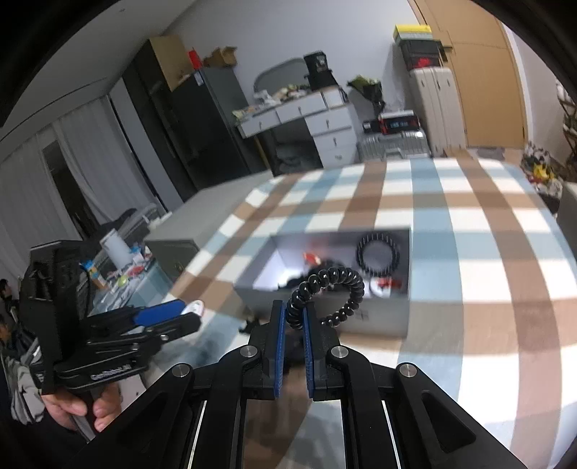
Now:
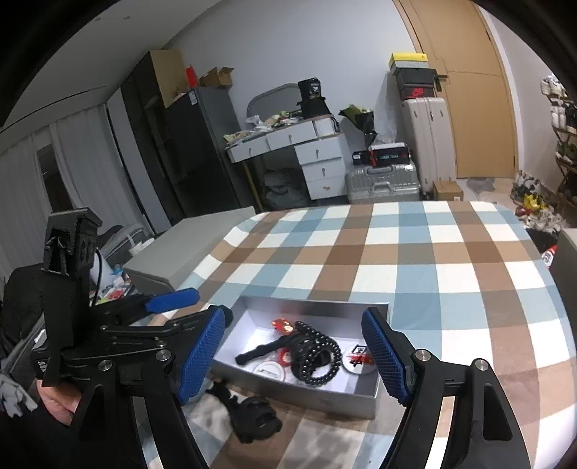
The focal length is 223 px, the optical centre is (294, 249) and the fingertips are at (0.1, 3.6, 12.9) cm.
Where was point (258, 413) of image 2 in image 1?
[295, 336]
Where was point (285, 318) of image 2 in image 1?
[315, 251]
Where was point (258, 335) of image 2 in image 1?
[287, 273]
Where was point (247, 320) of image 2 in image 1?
[277, 260]
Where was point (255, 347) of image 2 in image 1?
[287, 282]
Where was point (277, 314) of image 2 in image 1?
[307, 249]
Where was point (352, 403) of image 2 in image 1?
[388, 312]
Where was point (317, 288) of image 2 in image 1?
[342, 228]
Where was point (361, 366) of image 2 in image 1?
[389, 289]
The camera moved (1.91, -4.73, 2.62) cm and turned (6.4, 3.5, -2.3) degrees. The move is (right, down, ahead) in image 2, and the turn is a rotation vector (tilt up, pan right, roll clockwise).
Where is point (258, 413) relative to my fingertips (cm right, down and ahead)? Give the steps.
Match in image 1: (295, 336)
Lens distortion: too large to triangulate
Estimated depth ≈ 16.2 cm
Right of the camera ≈ -3.3 cm
Down from the camera ≈ 15.0 cm
From the fingertips = (right, down, depth) - fingertips = (-3.3, 15.0, 16.2) - (0.1, 3.6, 12.9) = (-3.4, 11.4, 3.3) cm
Would closing now pinch that exact spot? no
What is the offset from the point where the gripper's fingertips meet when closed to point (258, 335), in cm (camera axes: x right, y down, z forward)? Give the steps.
Match in image 1: (287, 273)
Lens distortion: too large to triangulate
Estimated depth ≈ 28.7 cm
Right of the camera ≈ -5.0 cm
Down from the camera ≈ 11.7 cm
From the fingertips = (right, down, depth) - fingertips = (-5.0, 11.7, 28.7) - (0.1, 3.6, 12.9) = (-5.1, 8.1, 15.8) cm
Would closing now pinch that exact spot? no
